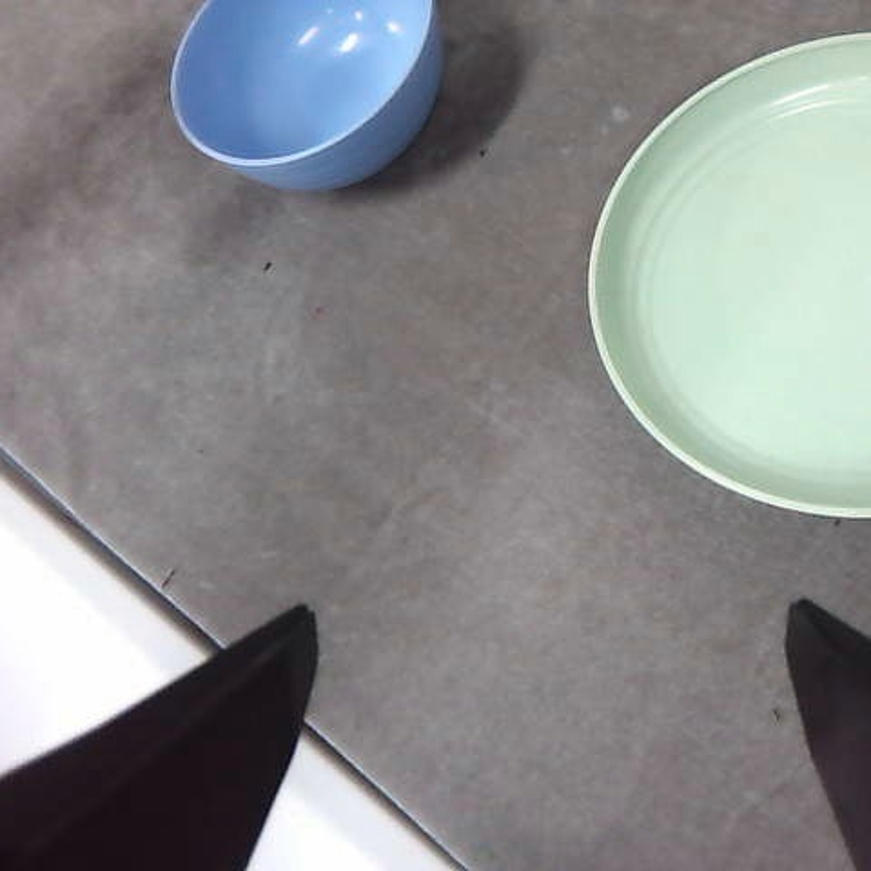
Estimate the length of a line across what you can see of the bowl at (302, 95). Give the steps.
True size ≈ 12.6 cm
Edges: (171, 95), (436, 95)
Apparent size = 436 - 171 = 265 px
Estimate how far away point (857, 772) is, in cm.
10.0
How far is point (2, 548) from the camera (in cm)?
39.9
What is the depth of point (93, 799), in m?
0.073
